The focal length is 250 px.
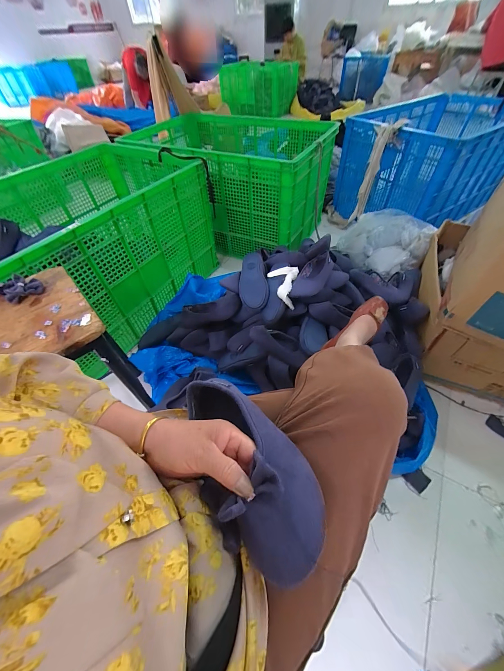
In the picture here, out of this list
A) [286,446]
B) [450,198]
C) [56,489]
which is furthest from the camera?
[450,198]

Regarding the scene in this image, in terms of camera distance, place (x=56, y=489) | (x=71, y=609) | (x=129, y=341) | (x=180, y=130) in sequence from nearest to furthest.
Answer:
(x=71, y=609) → (x=56, y=489) → (x=129, y=341) → (x=180, y=130)

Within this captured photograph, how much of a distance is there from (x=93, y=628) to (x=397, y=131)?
1.88m

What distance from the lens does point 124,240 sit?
2.969 feet

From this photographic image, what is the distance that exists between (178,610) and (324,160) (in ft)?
5.65

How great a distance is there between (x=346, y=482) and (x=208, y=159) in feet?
4.61

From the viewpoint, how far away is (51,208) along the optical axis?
1.23 metres

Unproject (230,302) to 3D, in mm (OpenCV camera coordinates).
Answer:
(-84, -130, 975)

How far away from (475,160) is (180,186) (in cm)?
154.9

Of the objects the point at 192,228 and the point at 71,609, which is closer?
the point at 71,609

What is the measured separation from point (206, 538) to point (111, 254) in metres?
0.93

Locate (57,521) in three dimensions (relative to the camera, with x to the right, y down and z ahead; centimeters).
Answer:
(-11.0, 10.5, 14.1)

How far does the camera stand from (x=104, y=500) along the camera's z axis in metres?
0.17

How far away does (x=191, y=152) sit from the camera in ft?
3.81

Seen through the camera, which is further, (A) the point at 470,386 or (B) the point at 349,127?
(B) the point at 349,127

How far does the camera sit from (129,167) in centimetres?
138.1

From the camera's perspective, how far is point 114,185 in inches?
56.32

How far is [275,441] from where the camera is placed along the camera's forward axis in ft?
0.94

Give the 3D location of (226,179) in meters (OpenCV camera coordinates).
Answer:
(-0.128, -0.795, 1.269)

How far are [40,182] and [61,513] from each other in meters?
1.60

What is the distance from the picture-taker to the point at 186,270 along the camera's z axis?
50.23 inches

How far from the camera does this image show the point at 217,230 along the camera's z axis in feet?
4.83

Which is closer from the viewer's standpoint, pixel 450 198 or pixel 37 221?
pixel 37 221
